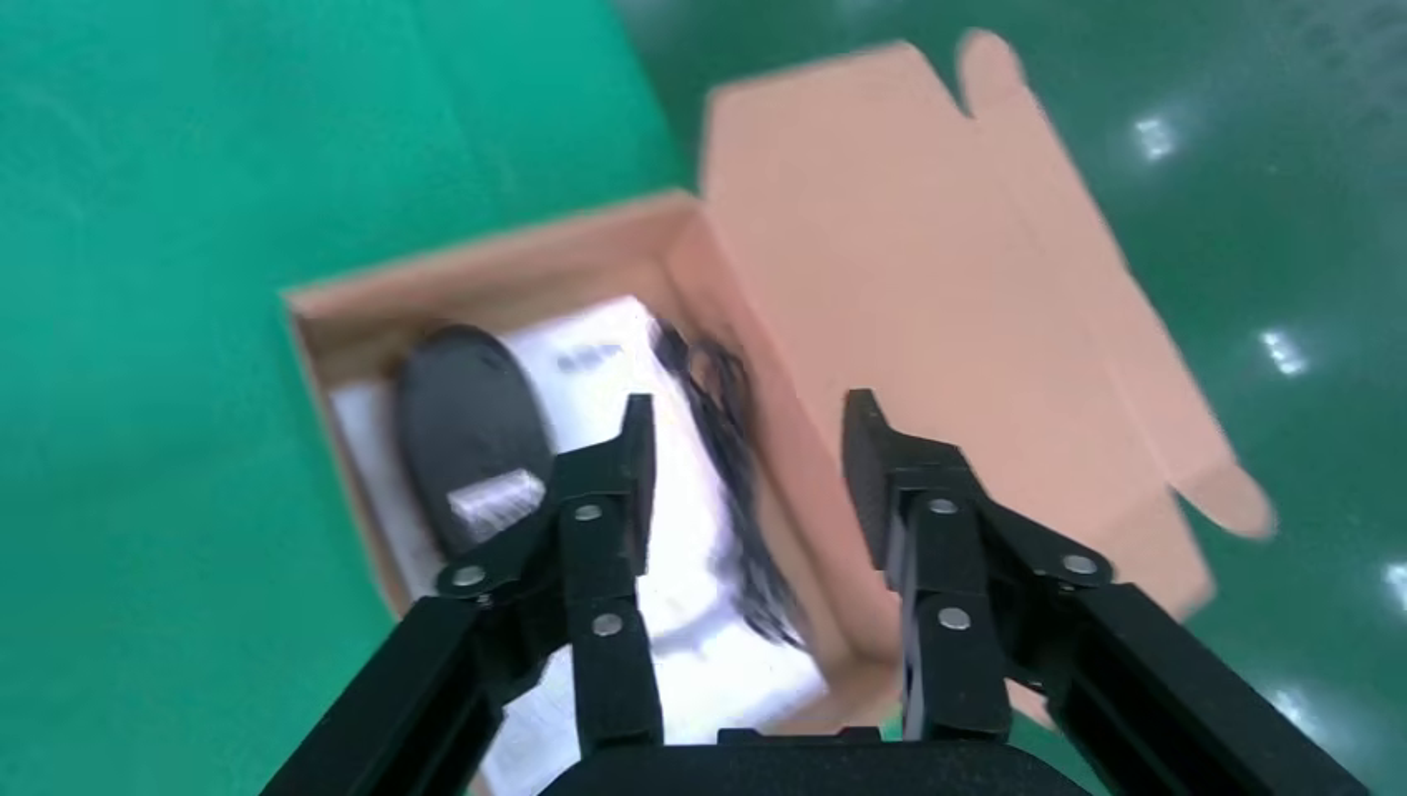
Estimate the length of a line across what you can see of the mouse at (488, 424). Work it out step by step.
Actual span ~ 5.7 cm
Edge pixels: (404, 464), (538, 402)
Apparent span = sqrt((538 - 404)**2 + (464 - 402)**2) = 148 px
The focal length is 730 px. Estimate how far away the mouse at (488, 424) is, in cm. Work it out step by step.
Depth = focal length * actual span / apparent span = 730 * 5.7 / 148 = 28.1 cm
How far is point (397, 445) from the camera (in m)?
0.30
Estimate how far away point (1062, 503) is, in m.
0.35
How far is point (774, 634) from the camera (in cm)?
33.2
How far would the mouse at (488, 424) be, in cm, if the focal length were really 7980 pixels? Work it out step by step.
Depth = focal length * actual span / apparent span = 7980 * 5.7 / 148 = 307.3 cm
